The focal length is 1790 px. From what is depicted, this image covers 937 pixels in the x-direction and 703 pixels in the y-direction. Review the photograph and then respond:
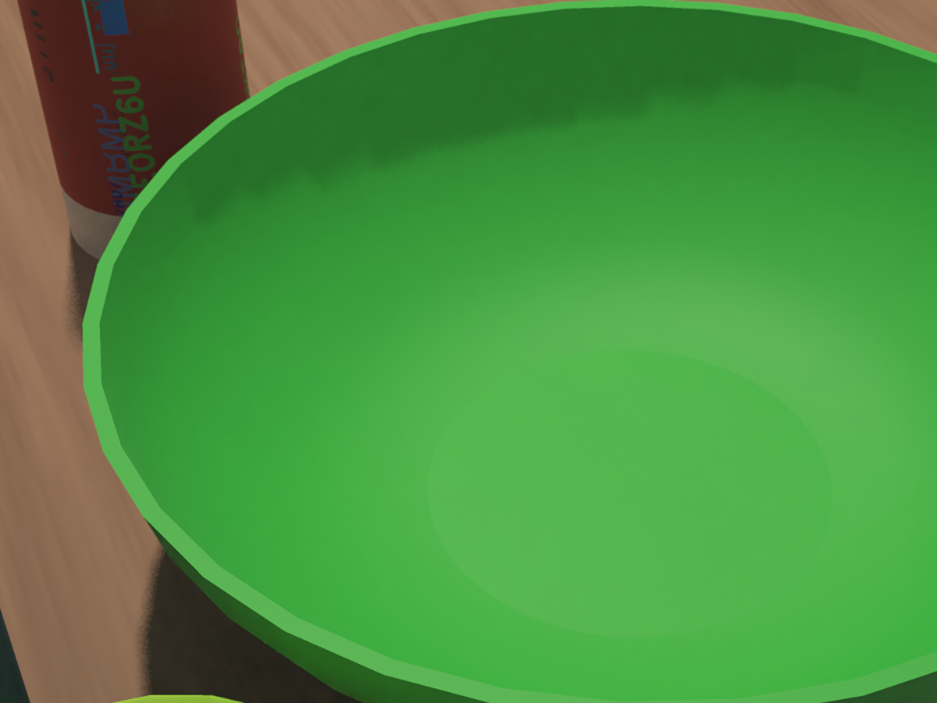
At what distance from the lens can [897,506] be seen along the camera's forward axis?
34.3 centimetres

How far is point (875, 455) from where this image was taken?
13.95 inches

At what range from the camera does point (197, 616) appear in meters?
0.34

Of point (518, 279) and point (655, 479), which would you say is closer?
point (655, 479)

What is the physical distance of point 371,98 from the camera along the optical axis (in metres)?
0.39

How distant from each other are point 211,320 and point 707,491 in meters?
0.10

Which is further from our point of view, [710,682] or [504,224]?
[504,224]

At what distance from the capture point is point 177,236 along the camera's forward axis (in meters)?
0.35

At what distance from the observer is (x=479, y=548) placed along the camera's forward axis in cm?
34.2

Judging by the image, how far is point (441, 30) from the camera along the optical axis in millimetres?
387

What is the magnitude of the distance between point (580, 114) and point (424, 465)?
92 millimetres

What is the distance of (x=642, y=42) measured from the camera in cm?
39.5

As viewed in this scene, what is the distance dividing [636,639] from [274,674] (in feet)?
0.22

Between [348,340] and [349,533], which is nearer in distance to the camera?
[349,533]

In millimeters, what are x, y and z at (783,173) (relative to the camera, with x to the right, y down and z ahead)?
(69, -39, 392)

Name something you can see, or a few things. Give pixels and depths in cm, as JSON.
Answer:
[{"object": "bowl", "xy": [550, 360], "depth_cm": 38.2}]

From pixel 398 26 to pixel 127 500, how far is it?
188mm

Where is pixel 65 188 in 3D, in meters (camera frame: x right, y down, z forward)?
(-0.094, -0.038, 0.416)
